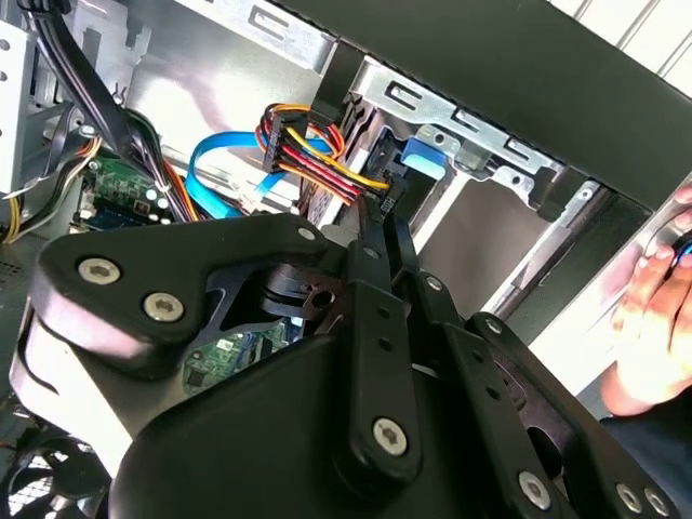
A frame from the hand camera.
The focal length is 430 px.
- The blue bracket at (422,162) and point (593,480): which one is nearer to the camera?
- Point (593,480)
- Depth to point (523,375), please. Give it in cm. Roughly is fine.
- 11 centimeters
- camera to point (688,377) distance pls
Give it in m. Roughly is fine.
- 0.36 meters
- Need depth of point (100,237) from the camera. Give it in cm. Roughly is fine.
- 8 centimeters
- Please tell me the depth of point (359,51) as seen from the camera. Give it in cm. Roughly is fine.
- 13 centimeters
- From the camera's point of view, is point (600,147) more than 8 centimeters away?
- Yes
